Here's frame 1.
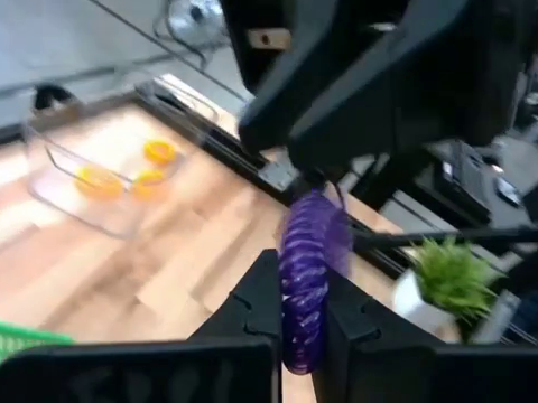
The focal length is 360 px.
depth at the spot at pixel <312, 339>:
7.6 cm
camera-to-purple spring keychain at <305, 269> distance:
8.5 cm
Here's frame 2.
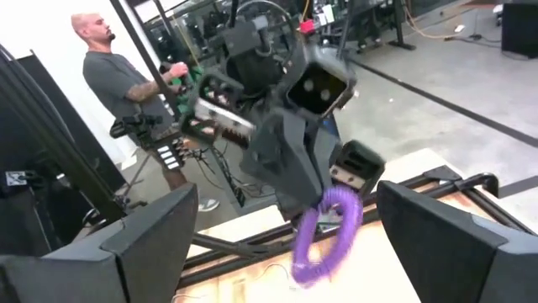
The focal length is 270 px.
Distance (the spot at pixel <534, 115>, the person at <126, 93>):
286.2 cm
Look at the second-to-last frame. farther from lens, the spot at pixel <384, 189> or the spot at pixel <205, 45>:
The spot at pixel <205, 45>
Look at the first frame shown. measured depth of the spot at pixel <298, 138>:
9.2 cm
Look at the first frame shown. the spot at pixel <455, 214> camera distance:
86.3 cm
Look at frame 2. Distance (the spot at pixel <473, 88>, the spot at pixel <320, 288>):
287.1 cm
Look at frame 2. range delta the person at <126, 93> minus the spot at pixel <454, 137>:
-37.9 cm
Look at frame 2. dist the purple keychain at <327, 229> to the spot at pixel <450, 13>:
562.8 cm
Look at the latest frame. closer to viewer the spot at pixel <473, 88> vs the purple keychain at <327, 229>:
The purple keychain at <327, 229>
